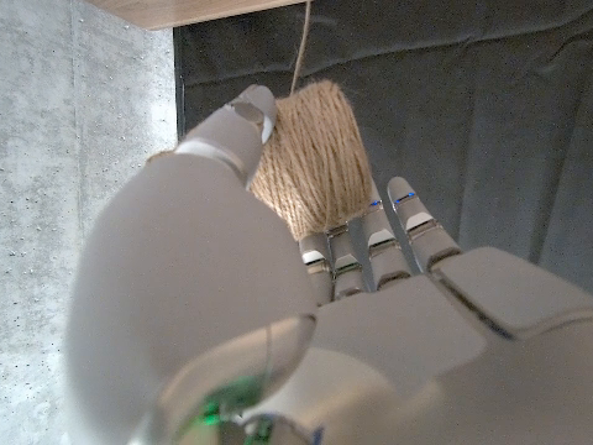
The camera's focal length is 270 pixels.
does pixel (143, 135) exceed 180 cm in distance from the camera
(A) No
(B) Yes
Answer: A
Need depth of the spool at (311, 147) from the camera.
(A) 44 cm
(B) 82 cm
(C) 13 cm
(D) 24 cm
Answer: C
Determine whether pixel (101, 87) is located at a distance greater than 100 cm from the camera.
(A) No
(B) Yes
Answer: A
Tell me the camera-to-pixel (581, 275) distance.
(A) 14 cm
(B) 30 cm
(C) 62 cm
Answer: B
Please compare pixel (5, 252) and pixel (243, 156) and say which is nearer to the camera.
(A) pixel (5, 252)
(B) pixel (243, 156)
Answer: B
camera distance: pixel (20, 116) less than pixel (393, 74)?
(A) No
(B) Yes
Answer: A
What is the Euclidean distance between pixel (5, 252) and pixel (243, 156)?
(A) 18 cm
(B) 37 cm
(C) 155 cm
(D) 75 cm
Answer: D
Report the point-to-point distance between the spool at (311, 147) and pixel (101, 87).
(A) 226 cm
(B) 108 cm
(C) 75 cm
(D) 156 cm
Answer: C
